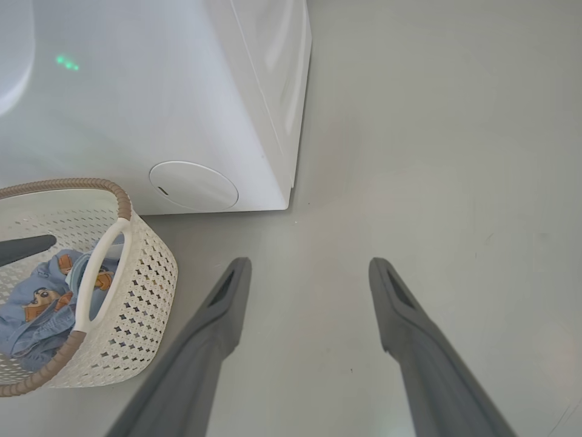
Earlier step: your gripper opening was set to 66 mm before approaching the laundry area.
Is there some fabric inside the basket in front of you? Yes, there is some fabric inside the basket.
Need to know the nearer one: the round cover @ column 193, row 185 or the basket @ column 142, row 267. The basket.
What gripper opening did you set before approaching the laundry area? The gripper opening was set to 66 mm.
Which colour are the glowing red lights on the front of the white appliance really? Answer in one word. Green
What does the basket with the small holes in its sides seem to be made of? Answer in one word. Plastic
